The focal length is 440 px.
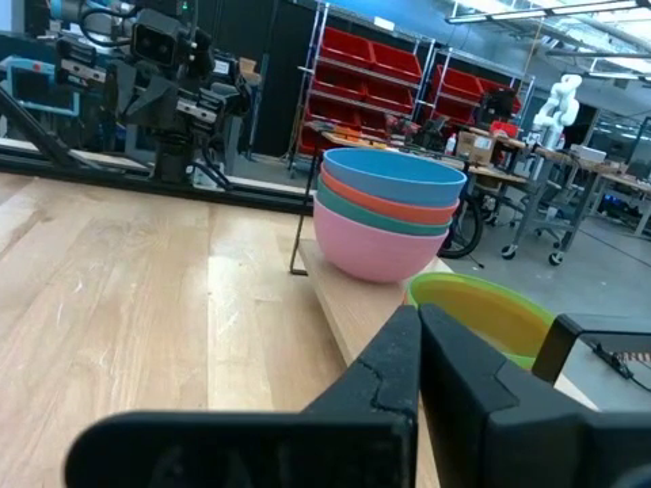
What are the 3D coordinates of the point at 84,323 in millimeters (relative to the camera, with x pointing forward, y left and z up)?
(380, 197, -65)

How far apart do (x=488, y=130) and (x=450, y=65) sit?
95.2cm

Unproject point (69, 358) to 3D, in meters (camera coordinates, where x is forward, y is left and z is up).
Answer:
(0.338, 0.186, -0.084)

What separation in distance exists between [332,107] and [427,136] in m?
1.399

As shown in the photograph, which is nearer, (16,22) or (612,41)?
(16,22)

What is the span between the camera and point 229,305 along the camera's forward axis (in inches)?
17.79

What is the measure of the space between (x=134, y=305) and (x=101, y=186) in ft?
1.143

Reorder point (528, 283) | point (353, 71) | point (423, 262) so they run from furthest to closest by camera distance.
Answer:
1. point (353, 71)
2. point (528, 283)
3. point (423, 262)

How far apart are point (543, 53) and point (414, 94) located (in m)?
1.899

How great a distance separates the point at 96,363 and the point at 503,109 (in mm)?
5063

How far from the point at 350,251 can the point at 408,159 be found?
15.3 cm

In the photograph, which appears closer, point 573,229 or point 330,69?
point 573,229

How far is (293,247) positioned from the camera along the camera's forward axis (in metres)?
0.577

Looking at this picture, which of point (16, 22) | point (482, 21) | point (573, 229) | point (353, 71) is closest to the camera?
point (16, 22)

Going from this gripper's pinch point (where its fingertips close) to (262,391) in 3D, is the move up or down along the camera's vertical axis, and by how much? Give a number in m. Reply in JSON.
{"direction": "down", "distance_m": 0.095}

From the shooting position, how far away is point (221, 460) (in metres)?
0.036

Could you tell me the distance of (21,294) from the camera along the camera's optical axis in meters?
0.400

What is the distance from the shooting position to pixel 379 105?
181.80 inches

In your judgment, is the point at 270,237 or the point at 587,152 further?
the point at 587,152

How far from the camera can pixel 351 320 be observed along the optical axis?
1.248 ft

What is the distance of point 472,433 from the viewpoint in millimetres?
61

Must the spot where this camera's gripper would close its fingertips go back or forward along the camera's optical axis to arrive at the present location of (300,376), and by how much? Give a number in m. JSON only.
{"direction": "forward", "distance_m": 0.261}

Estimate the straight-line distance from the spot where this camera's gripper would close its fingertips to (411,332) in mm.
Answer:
24

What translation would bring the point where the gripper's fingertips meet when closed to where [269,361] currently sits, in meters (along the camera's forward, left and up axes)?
(0.272, 0.069, -0.081)

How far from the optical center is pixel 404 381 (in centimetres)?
6.5

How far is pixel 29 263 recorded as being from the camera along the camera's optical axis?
0.448m

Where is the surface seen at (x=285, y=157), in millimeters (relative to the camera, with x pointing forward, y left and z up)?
(4981, 432, 966)
